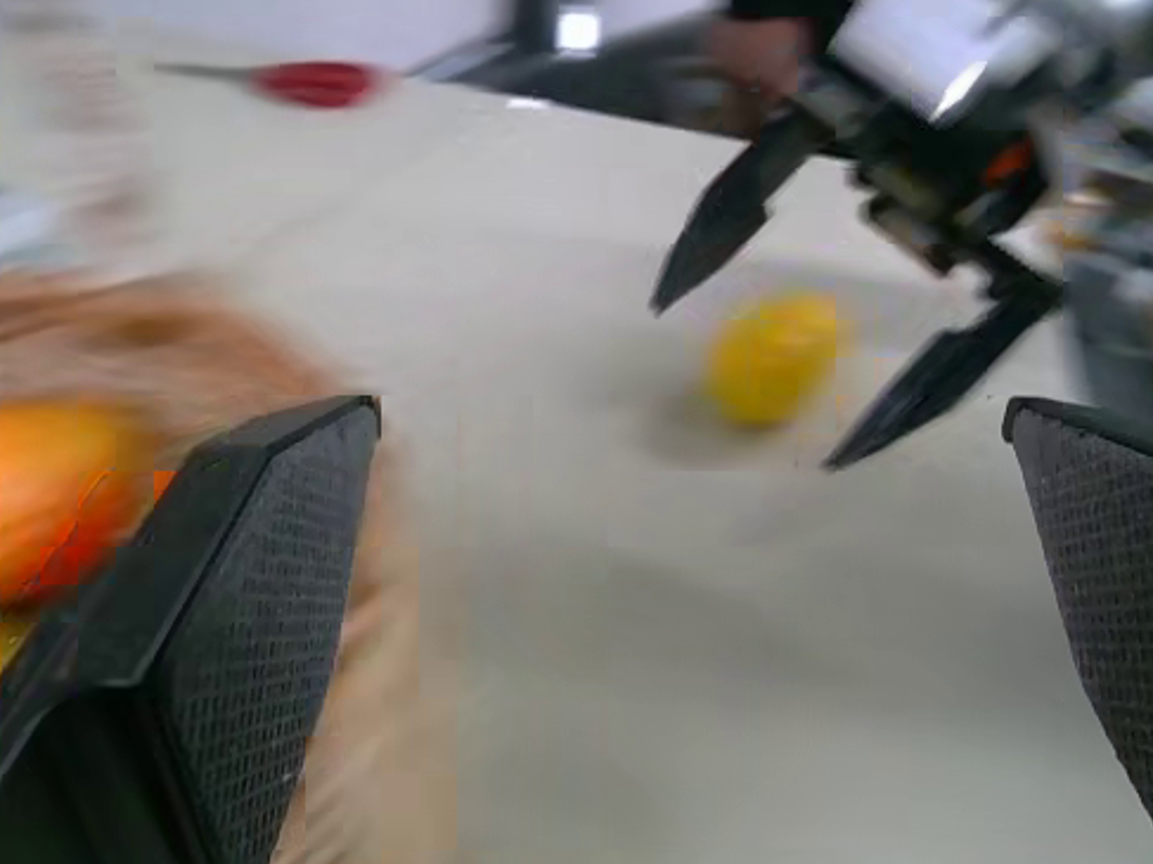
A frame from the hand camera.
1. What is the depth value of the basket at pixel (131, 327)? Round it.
Its depth is about 9 in.
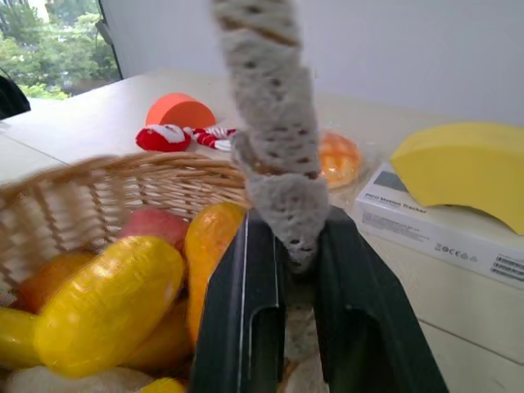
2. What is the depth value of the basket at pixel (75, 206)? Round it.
Its depth is about 8 in.
